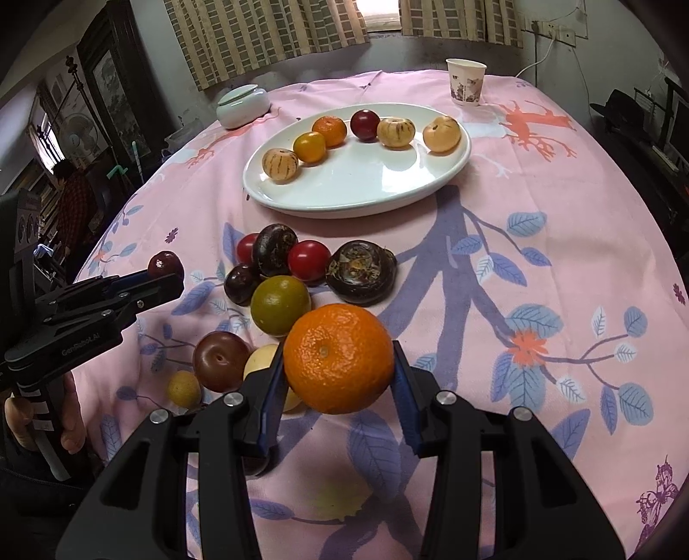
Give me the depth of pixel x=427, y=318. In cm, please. 16.1 cm
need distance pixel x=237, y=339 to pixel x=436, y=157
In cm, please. 25.8 cm
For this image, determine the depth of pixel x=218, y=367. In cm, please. 13.8 cm
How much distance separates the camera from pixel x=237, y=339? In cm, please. 15.2 cm
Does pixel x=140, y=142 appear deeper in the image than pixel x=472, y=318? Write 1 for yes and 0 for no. 1
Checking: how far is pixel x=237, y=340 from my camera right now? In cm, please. 15.2 cm
